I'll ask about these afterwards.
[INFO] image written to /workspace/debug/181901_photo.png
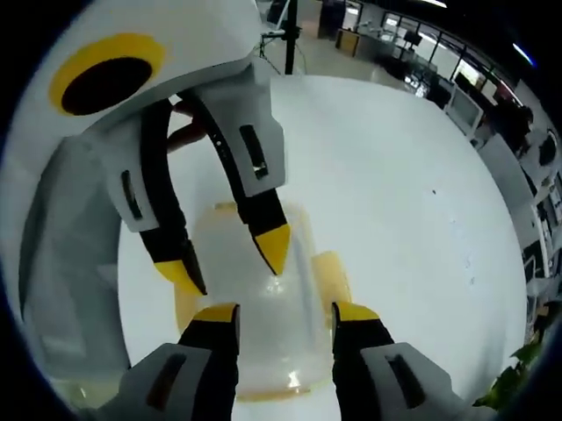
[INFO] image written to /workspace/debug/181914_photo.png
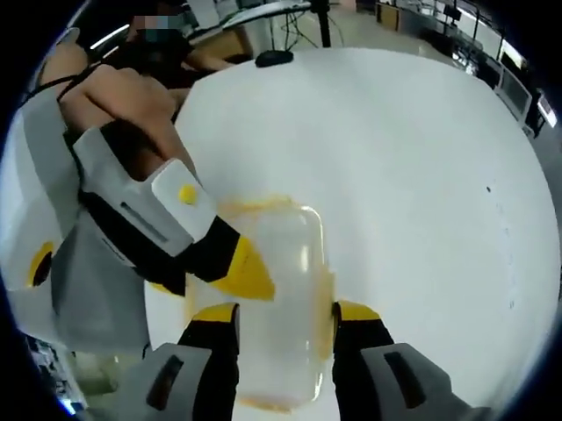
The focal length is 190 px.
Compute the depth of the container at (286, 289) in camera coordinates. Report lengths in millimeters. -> 189 mm
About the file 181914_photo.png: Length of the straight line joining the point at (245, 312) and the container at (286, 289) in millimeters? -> 55 mm
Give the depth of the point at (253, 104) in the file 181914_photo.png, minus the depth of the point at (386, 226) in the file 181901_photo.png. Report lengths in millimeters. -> 52 mm
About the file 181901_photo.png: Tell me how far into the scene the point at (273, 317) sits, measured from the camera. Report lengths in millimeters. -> 190 mm
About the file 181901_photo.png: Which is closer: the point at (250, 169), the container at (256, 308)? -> The point at (250, 169)
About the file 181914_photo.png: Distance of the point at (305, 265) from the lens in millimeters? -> 194 mm
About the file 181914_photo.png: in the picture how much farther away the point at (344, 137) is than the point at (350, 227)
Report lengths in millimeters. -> 42 mm
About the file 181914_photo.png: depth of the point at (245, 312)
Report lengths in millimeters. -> 188 mm
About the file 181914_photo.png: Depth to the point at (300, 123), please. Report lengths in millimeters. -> 263 mm
